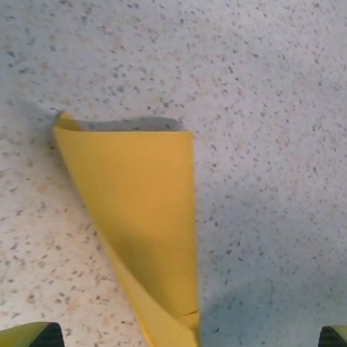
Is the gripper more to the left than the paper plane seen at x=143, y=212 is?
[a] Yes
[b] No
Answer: b
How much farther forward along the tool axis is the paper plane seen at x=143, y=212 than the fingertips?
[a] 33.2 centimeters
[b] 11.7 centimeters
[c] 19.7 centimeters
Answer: b
